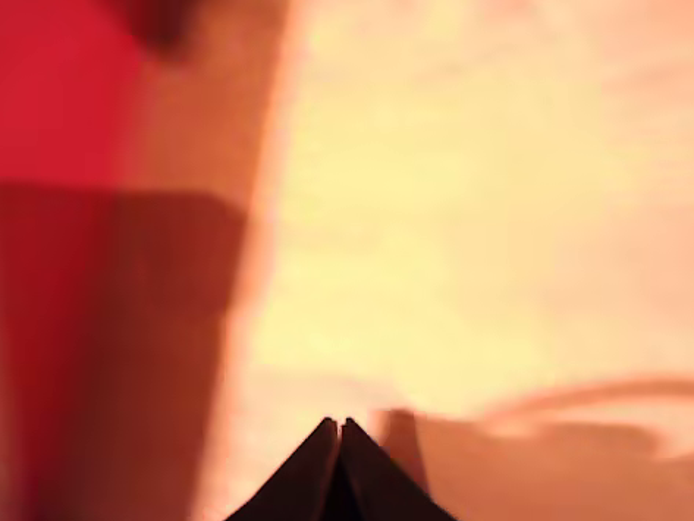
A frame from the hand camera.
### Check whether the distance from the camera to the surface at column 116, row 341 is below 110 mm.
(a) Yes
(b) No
b

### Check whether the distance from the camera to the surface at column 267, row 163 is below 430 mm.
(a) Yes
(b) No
a

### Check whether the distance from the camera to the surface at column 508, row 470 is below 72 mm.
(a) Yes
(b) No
b

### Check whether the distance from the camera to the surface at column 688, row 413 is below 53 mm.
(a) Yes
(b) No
b

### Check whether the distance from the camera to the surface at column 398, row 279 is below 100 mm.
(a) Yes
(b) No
b

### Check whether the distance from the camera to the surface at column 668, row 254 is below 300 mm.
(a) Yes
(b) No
a

